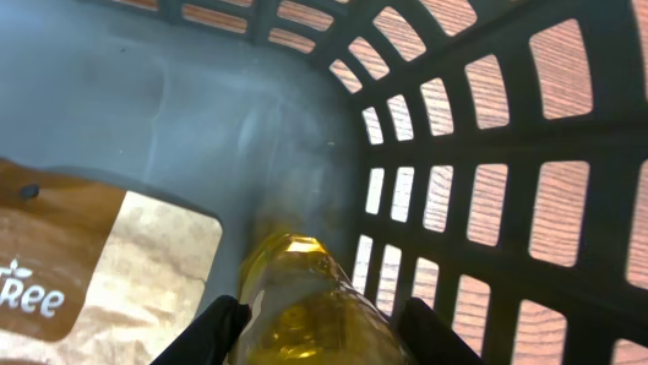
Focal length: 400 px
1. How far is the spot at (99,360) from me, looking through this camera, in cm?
16.0cm
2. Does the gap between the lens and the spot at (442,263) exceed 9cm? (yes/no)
yes
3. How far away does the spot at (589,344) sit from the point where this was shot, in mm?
76mm
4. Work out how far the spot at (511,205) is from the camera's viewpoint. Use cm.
9.8cm
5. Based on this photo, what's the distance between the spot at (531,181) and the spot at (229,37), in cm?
14.1cm
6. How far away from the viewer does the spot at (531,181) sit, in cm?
9.3cm
